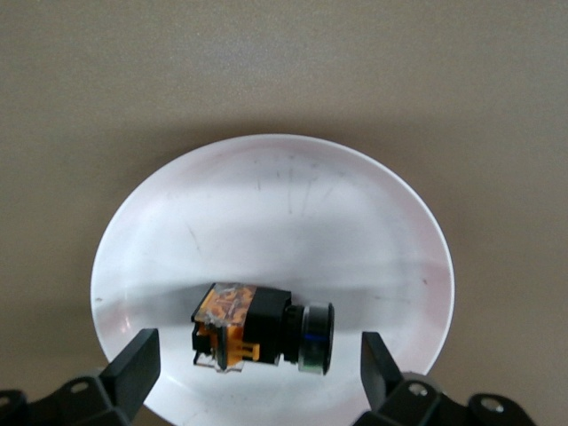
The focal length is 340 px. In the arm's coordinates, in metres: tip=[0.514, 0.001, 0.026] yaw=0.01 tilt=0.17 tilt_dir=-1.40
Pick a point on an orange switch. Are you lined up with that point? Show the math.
Orange switch: at (258, 333)
Where the gripper would land: (263, 339)
Error right in the picture ~ -0.002 m
Error up in the picture ~ 0.006 m
Picture right, in the arm's axes = (cos(yaw), sin(yaw)) = (cos(0.01), sin(0.01)) = (1.000, 0.010)
Picture up, in the arm's axes = (-sin(yaw), cos(yaw)) = (-0.010, 1.000)
Move = error right * picture right + error up * picture up = -0.002 * (1.000, 0.010) + 0.006 * (-0.010, 1.000) = (-0.002, 0.006) m
Target = tip + move = (0.514, 0.001) + (-0.002, 0.006) = (0.512, 0.007) m
Length of the move = sqrt((-0.002)**2 + 0.006**2) = 0.006 m
Lined up (within 0.02 m)? 0.006 < 0.02, so yes
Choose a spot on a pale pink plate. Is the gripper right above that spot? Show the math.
Pale pink plate: at (266, 204)
Where the gripper would land: (263, 339)
Error right in the picture ~ 0.002 m
Error up in the picture ~ 0.059 m
Picture right, in the arm's axes = (cos(yaw), sin(yaw)) = (cos(0.01), sin(0.01)) = (1.000, 0.010)
Picture up, in the arm's axes = (-sin(yaw), cos(yaw)) = (-0.010, 1.000)
Move = error right * picture right + error up * picture up = 0.002 * (1.000, 0.010) + 0.059 * (-0.010, 1.000) = (0.001, 0.059) m
Target = tip + move = (0.514, 0.001) + (0.001, 0.059) = (0.515, 0.060) m
Length of the move = sqrt(0.001**2 + 0.059**2) = 0.059 m
Lined up (within 0.02 m)? 0.059 >= 0.02, so no
